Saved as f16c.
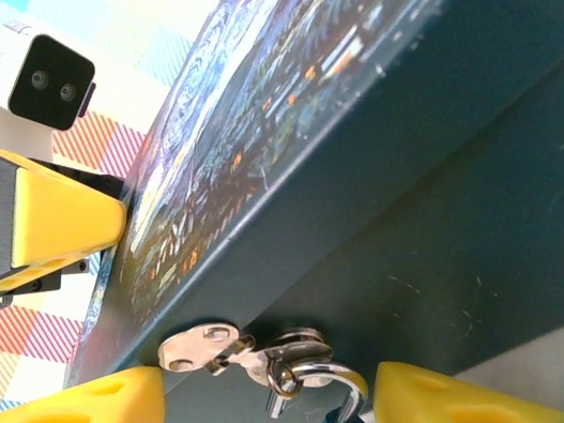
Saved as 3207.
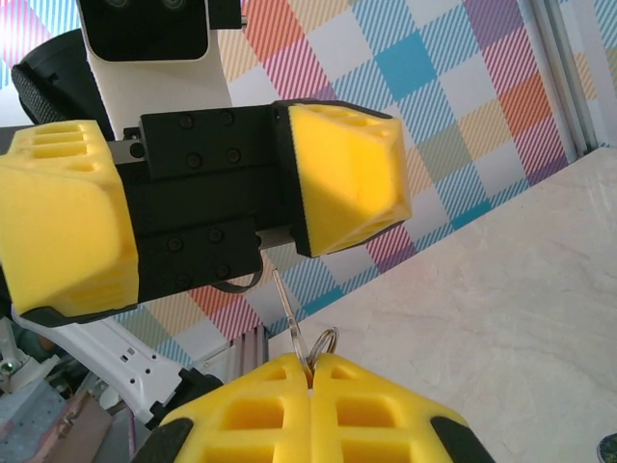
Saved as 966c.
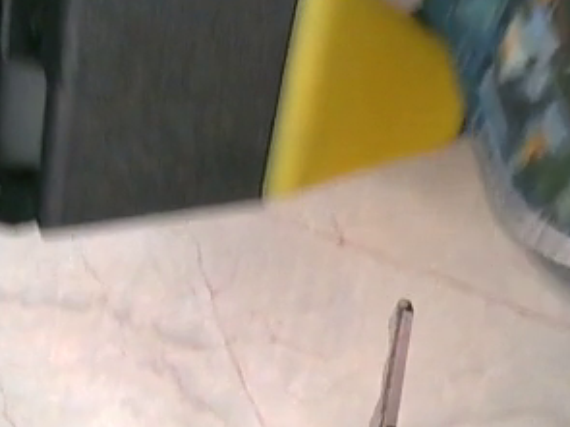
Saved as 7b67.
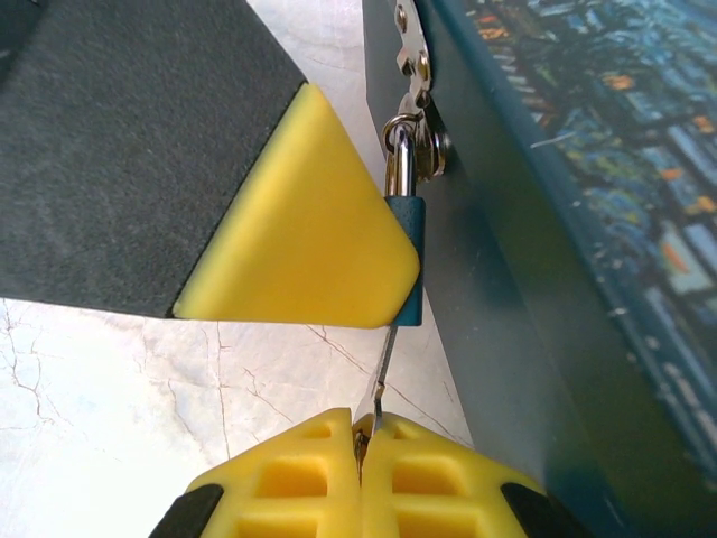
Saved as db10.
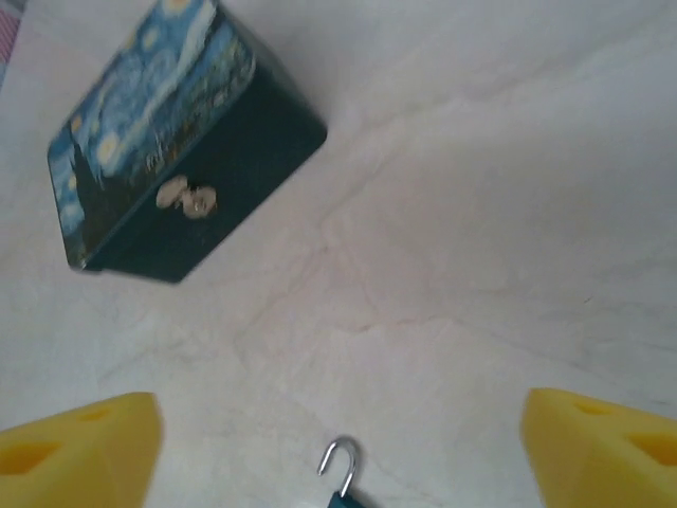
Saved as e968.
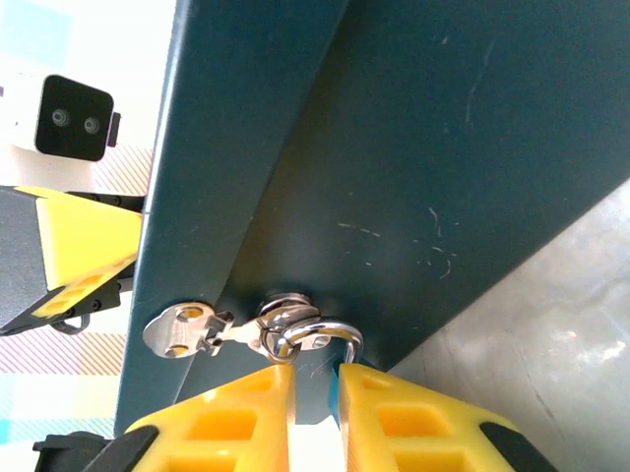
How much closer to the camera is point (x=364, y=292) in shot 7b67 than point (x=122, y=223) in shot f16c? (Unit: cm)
8.6
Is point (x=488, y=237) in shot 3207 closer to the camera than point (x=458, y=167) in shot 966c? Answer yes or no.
no
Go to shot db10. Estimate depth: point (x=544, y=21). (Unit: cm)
21.3
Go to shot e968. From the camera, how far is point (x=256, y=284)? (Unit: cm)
7.7
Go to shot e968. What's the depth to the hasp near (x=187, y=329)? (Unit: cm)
7.9
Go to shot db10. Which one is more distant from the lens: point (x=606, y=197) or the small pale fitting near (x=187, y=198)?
small pale fitting near (x=187, y=198)
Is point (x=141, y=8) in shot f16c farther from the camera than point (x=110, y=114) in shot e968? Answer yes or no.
yes
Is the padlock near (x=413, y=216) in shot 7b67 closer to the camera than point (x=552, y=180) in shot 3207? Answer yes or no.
yes
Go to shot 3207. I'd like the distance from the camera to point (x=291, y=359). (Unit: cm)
8.7
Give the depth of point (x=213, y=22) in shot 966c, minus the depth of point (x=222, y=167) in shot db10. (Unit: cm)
-13.8
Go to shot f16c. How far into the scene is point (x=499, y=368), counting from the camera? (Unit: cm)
9.8
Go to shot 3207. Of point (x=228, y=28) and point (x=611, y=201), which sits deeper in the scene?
point (x=611, y=201)
